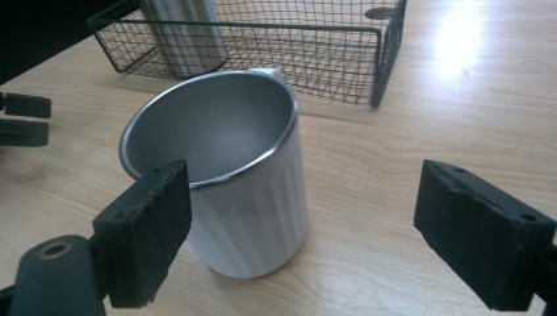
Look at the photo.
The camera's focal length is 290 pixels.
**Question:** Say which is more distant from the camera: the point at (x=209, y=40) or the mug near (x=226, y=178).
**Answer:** The point at (x=209, y=40)

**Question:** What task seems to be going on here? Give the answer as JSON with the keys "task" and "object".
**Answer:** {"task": "seems to be reaching to grasp or having just released", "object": "metal cup"}

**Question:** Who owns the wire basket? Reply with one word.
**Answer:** Unknown

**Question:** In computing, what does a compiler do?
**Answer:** Translates source code into lower-level code

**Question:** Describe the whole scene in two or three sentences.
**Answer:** A pale metal cup stands on a light wood-grain surface, with dark gripper fingers on either side of the view. Behind it is a dark wire basket holding another shiny metal cylinder. More dark blocky parts show at the left edge, and a bright reflection shines on the surface at the upper right.

